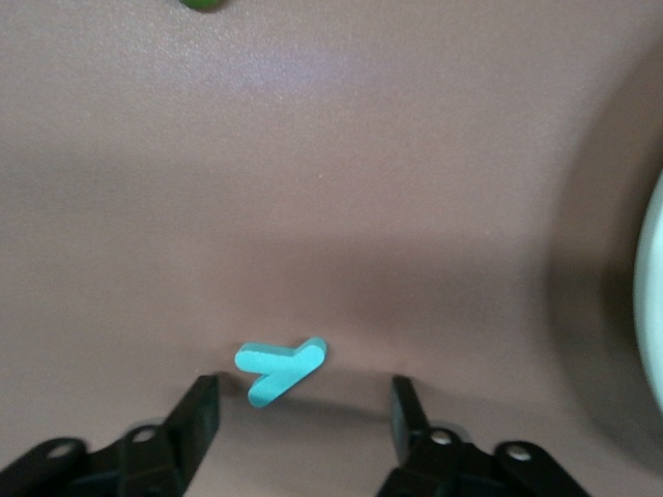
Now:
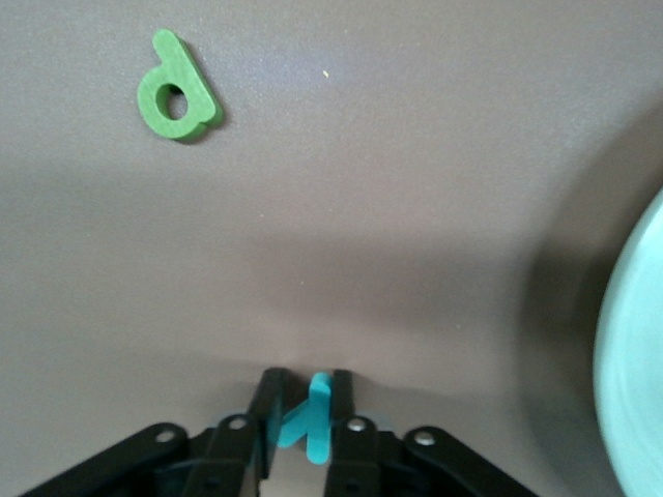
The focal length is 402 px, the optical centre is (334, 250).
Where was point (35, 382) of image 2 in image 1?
[23, 278]
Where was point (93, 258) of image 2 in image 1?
[92, 139]
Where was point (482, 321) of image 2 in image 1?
[512, 227]
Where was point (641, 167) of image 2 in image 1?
out of view
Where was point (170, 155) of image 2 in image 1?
[182, 24]
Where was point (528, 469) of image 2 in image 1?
[550, 394]
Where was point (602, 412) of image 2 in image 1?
[645, 314]
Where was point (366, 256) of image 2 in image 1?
[391, 148]
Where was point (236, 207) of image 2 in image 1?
[253, 87]
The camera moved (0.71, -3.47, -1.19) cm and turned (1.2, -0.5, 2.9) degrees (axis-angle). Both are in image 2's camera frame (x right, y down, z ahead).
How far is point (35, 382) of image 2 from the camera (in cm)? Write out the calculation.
In image 1: (23, 278)
Lens distortion: small
Corrected for the turn = (23, 278) rotated by (-1.2, 0.5, -2.9) degrees = (30, 302)
Shift in y = 302 - 382 = -80 px
Pixels from centre = 302 - 250 = 52 px
Depth = (focal length * move down - pixels from centre * move ahead) / shift = (402 * (-3.47) - 52 * (-1.19)) / (-80) = (-1394.94 - (-61.88)) / (-80) = -1333.06 / (-80) = 16.7 cm
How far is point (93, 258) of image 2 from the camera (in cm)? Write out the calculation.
In image 1: (92, 139)
Lens distortion: small
Corrected for the turn = (92, 139) rotated by (-1.2, 0.5, -2.9) degrees = (93, 161)
Shift in y = 161 - 258 = -97 px
Pixels from centre = 161 - 250 = -89 px
Depth = (focal length * move down - pixels from centre * move ahead) / shift = (402 * (-3.47) - (-89) * (-1.19)) / (-97) = (-1394.94 - 105.91) / (-97) = -1500.85 / (-97) = 15.5 cm
